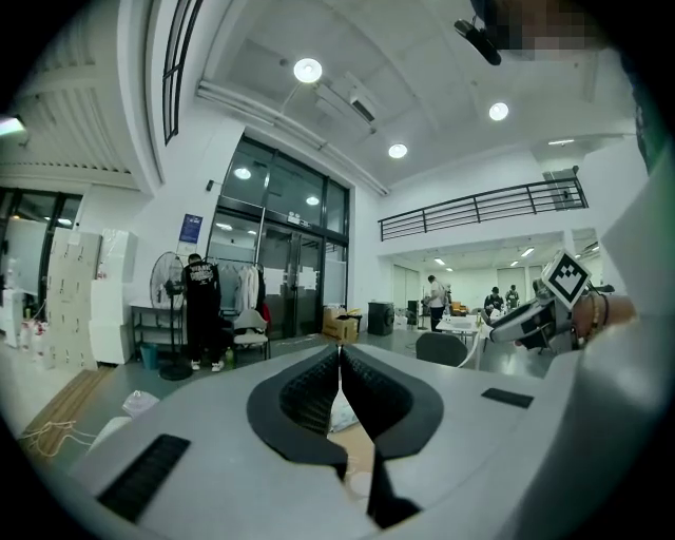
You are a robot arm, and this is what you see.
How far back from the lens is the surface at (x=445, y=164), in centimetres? That's 416.0 centimetres.
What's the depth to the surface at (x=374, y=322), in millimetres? The camera is 4055 millimetres from the surface at (x=374, y=322).
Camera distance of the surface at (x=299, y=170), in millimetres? About 3858 millimetres from the camera.
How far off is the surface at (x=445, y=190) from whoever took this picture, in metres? Approximately 4.091 metres.
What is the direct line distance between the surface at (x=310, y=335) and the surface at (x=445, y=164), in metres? The distance is about 6.641 metres.
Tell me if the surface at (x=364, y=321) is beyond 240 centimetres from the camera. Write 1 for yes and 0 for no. 1
